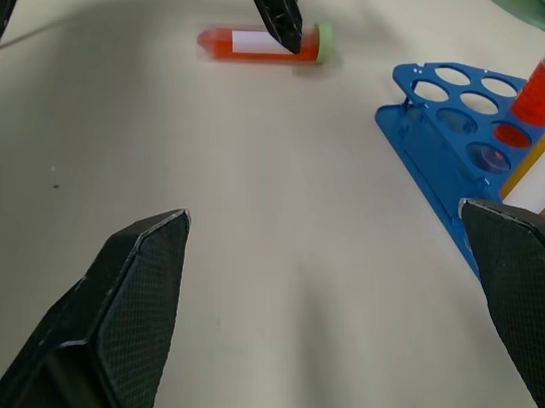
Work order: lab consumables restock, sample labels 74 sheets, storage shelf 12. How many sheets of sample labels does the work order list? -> 74 sheets
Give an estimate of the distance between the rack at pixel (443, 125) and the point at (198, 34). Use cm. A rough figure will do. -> 23 cm
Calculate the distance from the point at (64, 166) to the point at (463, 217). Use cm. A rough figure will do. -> 22 cm
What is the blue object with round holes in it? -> It is a rack for holding tubes.
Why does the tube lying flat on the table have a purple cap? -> Its cap is actually green, not purple.
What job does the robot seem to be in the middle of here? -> Handling or sorting test tubes
